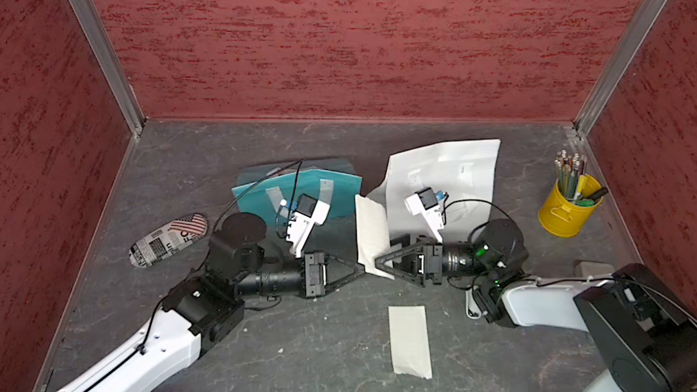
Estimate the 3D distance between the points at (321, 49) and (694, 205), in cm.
82.1
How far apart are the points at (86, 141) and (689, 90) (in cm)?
124.6
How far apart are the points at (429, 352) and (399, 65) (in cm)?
64.1
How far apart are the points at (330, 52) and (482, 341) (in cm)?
69.7
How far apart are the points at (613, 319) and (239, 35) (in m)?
0.897
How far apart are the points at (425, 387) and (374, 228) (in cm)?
30.7
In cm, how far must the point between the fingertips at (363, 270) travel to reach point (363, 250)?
3.5
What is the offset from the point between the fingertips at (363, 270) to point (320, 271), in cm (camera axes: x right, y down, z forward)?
-6.2, -0.7, -4.1
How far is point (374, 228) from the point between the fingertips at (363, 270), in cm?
9.5
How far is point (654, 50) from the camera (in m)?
1.006
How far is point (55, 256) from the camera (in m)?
0.926
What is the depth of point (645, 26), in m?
1.022
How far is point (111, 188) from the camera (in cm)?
115.2
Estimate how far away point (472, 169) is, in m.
0.896
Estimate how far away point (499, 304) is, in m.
0.695
